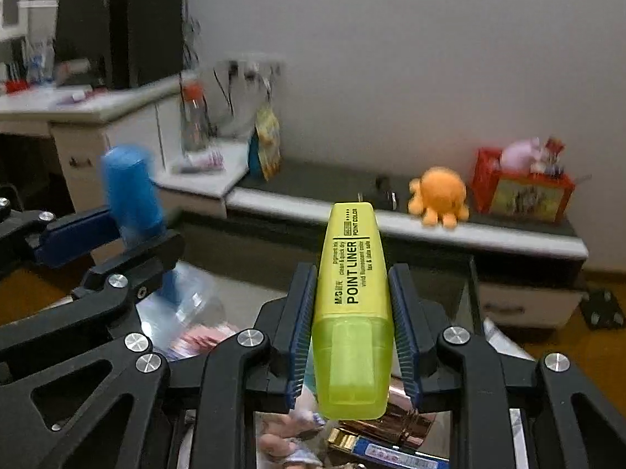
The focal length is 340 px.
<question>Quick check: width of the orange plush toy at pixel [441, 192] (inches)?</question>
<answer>6.4 in</answer>
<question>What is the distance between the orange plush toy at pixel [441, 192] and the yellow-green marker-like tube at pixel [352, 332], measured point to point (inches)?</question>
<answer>35.7 in</answer>
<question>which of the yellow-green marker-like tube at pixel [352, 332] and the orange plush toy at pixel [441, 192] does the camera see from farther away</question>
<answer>The orange plush toy</answer>
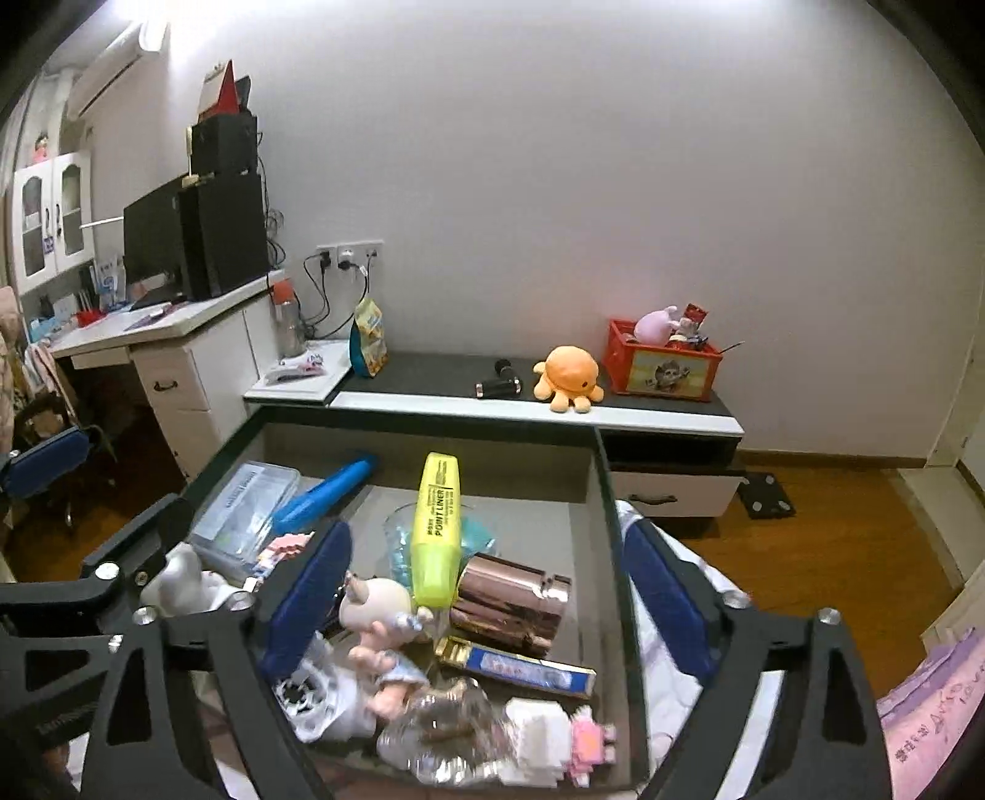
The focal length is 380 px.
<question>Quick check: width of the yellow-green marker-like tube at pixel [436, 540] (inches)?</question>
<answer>0.9 in</answer>
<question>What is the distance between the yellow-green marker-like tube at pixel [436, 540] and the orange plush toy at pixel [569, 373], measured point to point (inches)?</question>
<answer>32.4 in</answer>
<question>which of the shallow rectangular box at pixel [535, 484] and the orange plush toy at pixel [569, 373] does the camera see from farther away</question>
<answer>The orange plush toy</answer>
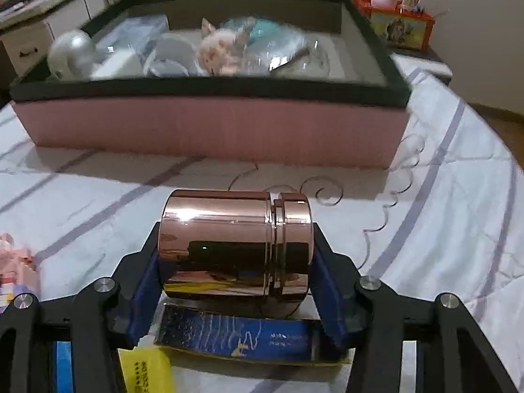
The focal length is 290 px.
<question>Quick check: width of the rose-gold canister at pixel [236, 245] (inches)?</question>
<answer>2.0 in</answer>
